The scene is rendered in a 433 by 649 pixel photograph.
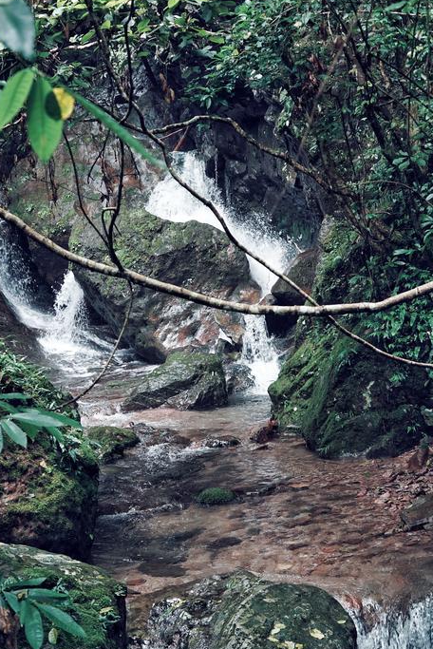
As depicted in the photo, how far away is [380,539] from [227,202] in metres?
13.3

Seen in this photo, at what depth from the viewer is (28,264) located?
728 inches

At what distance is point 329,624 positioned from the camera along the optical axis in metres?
4.34

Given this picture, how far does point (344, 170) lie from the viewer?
857cm

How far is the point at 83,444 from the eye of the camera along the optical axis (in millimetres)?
5986

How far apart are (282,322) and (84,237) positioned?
560 cm

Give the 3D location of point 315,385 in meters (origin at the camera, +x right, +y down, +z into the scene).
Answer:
(1.33, 0.82, 9.13)

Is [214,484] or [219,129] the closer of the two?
[214,484]

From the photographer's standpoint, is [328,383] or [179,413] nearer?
[328,383]

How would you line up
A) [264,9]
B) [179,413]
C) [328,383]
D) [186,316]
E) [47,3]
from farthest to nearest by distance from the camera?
[186,316], [179,413], [328,383], [264,9], [47,3]

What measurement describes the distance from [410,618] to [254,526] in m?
1.91

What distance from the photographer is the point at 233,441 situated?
30.7 feet

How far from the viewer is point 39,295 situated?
18.5m

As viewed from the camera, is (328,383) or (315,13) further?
(328,383)

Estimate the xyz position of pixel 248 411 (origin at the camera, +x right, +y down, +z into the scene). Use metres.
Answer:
(0.53, 1.45, 11.25)

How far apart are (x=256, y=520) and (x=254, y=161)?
12232mm

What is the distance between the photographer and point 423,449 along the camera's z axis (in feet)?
24.4

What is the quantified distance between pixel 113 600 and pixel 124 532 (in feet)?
7.98

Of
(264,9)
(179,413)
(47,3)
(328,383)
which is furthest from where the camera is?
(179,413)

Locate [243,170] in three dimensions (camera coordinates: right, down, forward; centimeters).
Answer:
(69, -391, 1769)

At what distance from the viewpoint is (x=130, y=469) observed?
8465 mm

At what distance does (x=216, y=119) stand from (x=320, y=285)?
5592 mm

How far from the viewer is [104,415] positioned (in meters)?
11.4
